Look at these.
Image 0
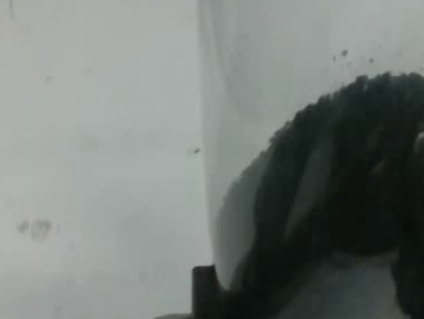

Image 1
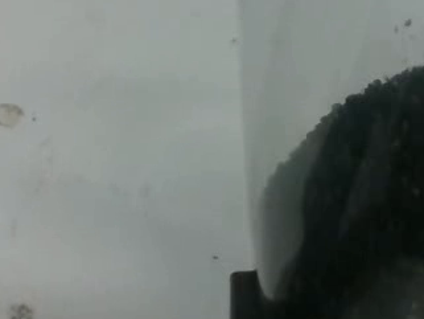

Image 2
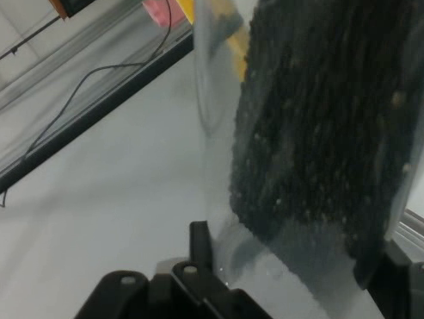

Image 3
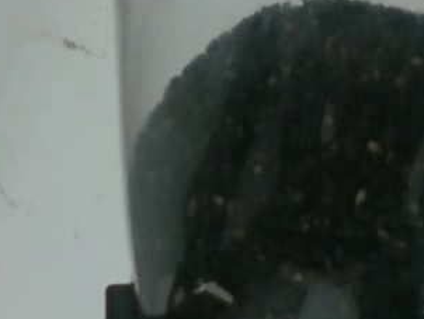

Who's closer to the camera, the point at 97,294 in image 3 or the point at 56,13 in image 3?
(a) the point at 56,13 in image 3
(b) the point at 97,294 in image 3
b
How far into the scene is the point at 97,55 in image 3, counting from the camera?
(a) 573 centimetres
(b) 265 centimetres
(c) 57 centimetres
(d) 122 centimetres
c
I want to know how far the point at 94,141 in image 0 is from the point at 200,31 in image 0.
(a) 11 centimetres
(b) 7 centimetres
a
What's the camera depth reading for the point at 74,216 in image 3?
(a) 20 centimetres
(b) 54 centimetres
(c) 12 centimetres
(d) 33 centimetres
b
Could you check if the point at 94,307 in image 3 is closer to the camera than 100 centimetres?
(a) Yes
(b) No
a
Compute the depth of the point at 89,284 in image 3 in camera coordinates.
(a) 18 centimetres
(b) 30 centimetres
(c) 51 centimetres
c
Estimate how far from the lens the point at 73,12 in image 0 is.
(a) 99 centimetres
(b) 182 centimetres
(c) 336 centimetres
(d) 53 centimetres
d
